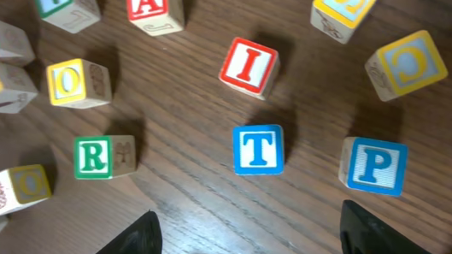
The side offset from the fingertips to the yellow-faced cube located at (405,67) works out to 4 in right.
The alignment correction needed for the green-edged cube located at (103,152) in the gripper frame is 4 in left and 1 in down.
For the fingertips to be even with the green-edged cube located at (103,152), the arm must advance 4 in.
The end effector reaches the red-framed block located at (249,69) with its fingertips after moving 0 in right, 1 in up and 4 in forward.
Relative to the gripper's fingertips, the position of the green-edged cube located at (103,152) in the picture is higher.
